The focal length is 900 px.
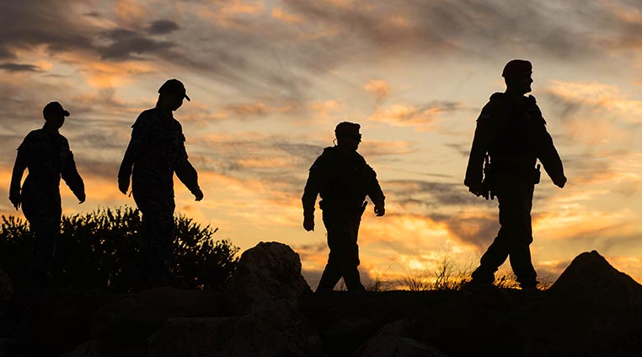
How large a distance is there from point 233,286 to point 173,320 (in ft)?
2.50

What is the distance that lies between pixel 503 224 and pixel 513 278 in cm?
204

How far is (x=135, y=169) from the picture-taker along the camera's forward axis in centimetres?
1095

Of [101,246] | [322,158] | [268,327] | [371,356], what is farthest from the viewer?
[101,246]

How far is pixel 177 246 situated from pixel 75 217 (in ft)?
6.80

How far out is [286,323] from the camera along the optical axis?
27.5 ft

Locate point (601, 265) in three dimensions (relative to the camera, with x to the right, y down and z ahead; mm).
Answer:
(2312, 716, 7398)

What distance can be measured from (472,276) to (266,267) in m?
2.28

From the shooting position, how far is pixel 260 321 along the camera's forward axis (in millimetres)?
8360

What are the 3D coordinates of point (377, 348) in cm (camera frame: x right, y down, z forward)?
(45, 135, 710)

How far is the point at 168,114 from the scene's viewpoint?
1109 centimetres

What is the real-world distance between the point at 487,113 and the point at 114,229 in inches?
331

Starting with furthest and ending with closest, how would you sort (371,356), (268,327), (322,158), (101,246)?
(101,246) > (322,158) > (268,327) > (371,356)

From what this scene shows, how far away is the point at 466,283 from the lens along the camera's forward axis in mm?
10553

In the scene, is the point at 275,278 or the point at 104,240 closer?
the point at 275,278

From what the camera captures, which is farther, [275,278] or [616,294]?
[275,278]

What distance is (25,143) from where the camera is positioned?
42.4 feet

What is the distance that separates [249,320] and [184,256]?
7.31m

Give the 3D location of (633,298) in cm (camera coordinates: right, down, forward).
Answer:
(247, 95, 709)

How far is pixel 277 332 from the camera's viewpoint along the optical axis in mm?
8321

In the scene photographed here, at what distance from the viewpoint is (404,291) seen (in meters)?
9.65

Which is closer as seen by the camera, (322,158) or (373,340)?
(373,340)

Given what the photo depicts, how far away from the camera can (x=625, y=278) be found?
728cm
